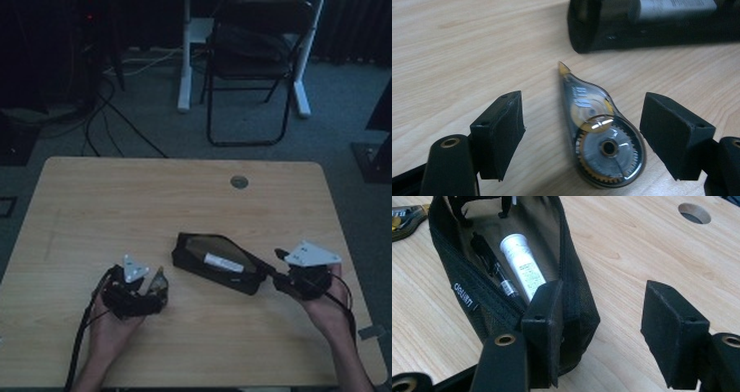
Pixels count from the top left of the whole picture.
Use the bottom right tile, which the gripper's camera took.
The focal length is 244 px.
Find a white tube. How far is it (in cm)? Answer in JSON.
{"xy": [523, 265], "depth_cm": 21.1}
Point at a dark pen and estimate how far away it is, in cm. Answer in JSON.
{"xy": [490, 265], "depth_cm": 22.4}
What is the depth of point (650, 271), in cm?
26.5
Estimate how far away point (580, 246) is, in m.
0.273
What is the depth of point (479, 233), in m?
0.256
